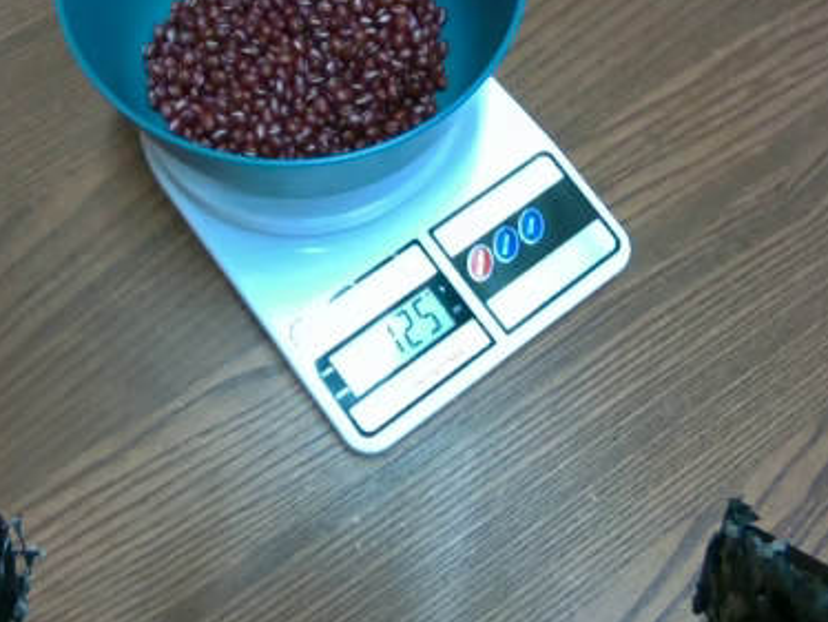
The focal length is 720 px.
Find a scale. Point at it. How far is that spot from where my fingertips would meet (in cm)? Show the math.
Where the fingertips would meet: pixel (362, 555), depth ≈ 9.5 cm
Scale: pixel (401, 277), depth ≈ 30.3 cm
Forward = object depth − fingertip depth = 30.3 − 9.5 = 20.8 cm
Right of the fingertips ≈ 1.5 cm
Down from the fingertips ≈ -4.4 cm
Straight-line distance = √(forward² + right² + down²) = √(20.8² + 1.5² + (-4.4)²) = 21.3 cm
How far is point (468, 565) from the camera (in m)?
0.287
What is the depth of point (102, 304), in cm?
31.8
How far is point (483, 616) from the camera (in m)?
0.281
